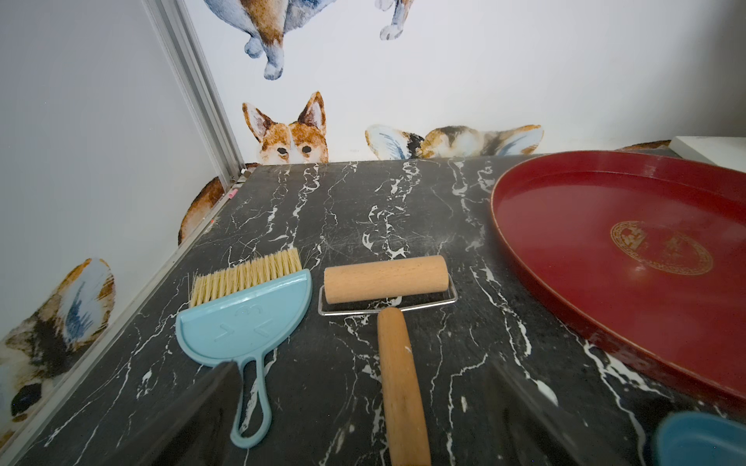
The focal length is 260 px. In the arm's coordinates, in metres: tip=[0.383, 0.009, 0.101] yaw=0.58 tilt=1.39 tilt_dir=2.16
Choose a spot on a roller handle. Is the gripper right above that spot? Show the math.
Roller handle: at (408, 445)
Where the gripper would land: (377, 458)
Offset right in the picture ~ 0.017 m
Offset up in the picture ~ 0.001 m
Picture right, in the arm's axes = (cos(yaw), sin(yaw)) = (cos(0.58), sin(0.58)) = (0.836, 0.548)
Picture up, in the arm's axes = (-sin(yaw), cos(yaw)) = (-0.548, 0.836)
Move = offset right * picture right + offset up * picture up = 0.017 * (0.836, 0.548) + 0.001 * (-0.548, 0.836) = (0.014, 0.010) m
Goal = tip + move = (0.383, 0.009) + (0.014, 0.010) = (0.397, 0.019) m
Length of the move = sqrt(0.014**2 + 0.010**2) = 0.017 m
Lined up (within 0.02 m)? 0.017 < 0.02, so yes
